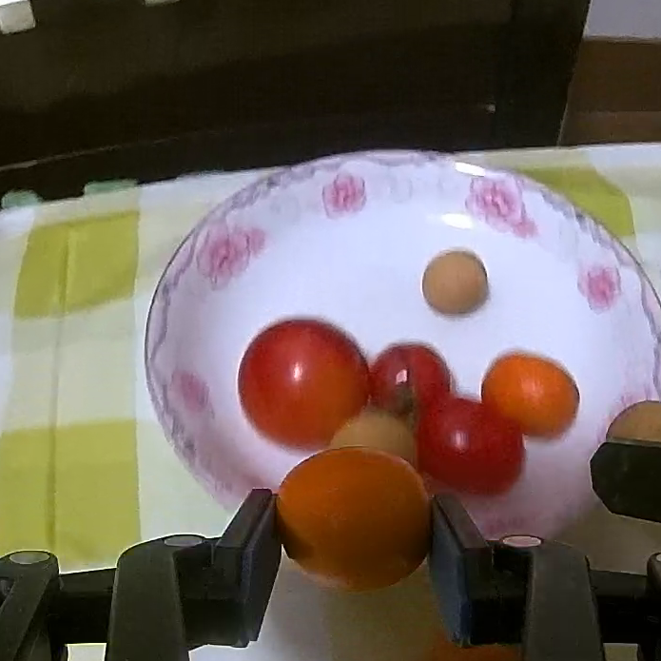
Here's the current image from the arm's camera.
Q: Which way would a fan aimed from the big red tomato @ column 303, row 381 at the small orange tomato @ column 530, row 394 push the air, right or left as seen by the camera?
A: Right
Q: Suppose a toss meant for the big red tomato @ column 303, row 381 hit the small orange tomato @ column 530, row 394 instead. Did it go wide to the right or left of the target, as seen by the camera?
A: Right
